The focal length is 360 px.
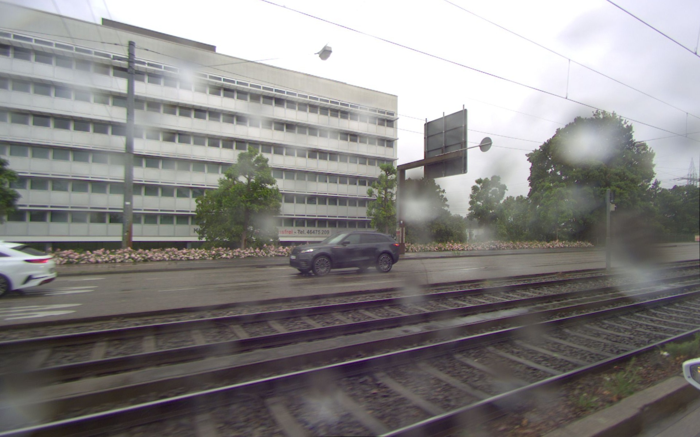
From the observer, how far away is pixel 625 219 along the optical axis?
4638cm

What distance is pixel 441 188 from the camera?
47779mm

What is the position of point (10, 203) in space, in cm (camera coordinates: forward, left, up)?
(1743, 1663, 83)

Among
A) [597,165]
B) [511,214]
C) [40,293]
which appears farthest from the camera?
[511,214]

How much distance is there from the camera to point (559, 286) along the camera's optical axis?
430 inches

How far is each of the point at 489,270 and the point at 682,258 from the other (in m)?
13.9

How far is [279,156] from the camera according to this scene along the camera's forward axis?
53.1 m

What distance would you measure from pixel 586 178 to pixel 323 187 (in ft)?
115

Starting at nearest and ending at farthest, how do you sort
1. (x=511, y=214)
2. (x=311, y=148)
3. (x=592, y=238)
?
(x=592, y=238) < (x=311, y=148) < (x=511, y=214)

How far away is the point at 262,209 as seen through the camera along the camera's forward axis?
71.5ft

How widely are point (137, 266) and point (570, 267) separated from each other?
58.8 feet

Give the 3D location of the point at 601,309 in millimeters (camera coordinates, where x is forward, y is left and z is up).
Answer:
(7531, -5216, -1778)

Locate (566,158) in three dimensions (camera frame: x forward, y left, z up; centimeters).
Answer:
(4420, -2625, 737)

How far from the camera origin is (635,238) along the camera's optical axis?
43.9 m

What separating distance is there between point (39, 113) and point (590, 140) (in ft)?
206

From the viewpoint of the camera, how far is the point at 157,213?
45327 mm

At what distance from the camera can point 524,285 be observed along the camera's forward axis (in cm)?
1103

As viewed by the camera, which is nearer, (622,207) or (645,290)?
(645,290)

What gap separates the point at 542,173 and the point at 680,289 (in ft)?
132

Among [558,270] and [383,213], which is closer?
[558,270]

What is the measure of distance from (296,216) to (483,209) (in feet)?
98.1

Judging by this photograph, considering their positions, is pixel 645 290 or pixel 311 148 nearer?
pixel 645 290

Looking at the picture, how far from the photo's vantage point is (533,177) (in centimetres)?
4881
